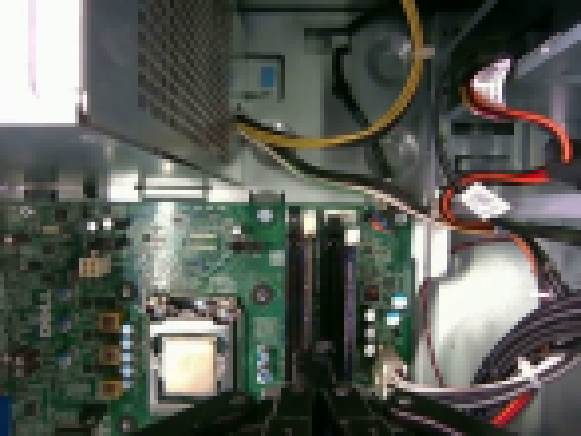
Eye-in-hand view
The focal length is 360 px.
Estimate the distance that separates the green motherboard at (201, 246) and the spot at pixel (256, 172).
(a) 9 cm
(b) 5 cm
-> (b) 5 cm
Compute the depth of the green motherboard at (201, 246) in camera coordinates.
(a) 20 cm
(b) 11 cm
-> (a) 20 cm
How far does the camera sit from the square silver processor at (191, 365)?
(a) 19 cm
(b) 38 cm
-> (a) 19 cm
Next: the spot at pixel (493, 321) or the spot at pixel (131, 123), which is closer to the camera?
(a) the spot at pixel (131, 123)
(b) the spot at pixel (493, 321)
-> (a) the spot at pixel (131, 123)
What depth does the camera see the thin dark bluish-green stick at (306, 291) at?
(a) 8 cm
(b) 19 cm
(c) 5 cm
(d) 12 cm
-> (b) 19 cm
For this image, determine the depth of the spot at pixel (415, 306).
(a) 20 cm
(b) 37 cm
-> (a) 20 cm
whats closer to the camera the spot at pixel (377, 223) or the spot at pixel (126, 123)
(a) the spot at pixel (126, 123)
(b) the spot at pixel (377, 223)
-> (a) the spot at pixel (126, 123)
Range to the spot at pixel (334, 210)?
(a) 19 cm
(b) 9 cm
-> (a) 19 cm
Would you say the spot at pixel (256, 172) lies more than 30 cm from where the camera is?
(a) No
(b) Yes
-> (a) No
